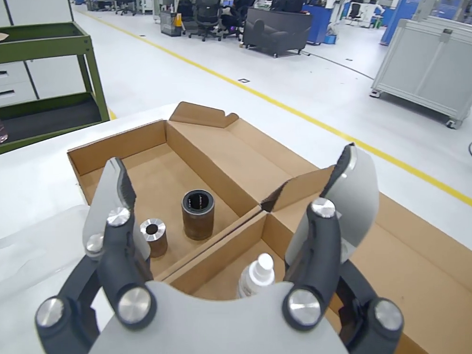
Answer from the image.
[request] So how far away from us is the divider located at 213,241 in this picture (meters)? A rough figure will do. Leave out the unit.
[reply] 0.31
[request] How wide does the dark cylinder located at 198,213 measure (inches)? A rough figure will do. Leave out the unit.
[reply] 2
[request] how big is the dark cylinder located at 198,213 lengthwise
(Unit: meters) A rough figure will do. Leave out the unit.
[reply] 0.08
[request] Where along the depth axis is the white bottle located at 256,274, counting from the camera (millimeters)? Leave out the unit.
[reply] 226
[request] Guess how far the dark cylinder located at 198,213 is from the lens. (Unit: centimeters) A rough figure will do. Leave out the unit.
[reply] 34
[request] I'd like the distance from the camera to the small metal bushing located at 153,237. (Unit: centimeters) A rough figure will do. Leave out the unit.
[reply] 33
